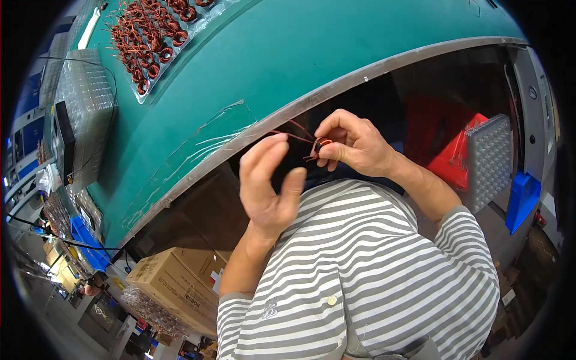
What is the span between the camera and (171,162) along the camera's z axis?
0.269 m

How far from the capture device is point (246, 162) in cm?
19.7

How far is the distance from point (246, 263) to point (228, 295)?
0.081 meters

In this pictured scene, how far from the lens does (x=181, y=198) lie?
976 mm

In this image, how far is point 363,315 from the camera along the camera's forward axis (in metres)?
0.140

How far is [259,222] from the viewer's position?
0.222 metres

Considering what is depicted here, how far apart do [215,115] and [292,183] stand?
0.485ft

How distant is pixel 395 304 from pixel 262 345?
16.2 cm

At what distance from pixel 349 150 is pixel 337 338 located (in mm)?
224

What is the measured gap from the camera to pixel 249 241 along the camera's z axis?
287 mm

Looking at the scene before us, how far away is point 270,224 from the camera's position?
0.751 feet

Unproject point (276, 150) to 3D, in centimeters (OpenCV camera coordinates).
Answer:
(-1.0, -3.8, 17.9)

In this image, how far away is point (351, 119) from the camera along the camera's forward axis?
8.20 inches

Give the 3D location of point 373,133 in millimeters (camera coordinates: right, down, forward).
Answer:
(108, -69, 205)

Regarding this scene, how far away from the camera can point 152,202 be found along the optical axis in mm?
308

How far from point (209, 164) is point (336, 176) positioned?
0.246 metres

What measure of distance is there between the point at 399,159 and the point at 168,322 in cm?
94.7

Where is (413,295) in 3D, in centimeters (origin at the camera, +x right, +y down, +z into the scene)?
(13.6, 11.4, 13.8)
